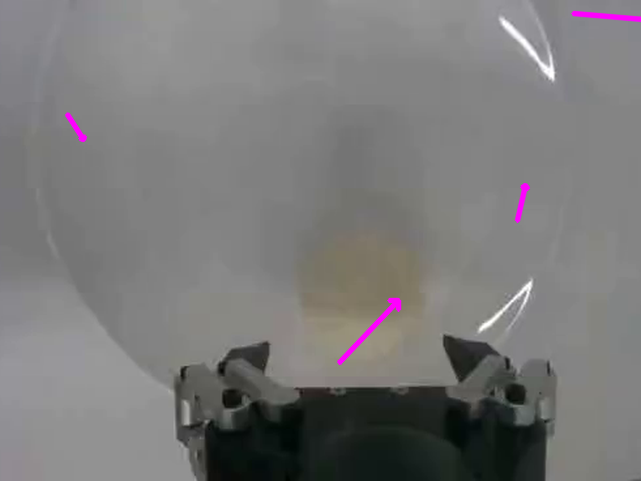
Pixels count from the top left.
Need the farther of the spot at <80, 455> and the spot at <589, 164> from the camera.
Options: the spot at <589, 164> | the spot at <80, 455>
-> the spot at <589, 164>
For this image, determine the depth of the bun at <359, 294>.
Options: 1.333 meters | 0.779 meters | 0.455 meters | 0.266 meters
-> 0.266 meters
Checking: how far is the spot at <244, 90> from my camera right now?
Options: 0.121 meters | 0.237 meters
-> 0.237 meters
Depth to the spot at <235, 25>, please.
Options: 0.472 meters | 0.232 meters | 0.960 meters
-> 0.232 meters
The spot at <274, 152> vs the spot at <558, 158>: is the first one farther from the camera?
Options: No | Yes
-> No
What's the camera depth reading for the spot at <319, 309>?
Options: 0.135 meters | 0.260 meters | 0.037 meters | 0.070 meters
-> 0.260 meters
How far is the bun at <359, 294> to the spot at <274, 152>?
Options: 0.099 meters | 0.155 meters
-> 0.099 meters
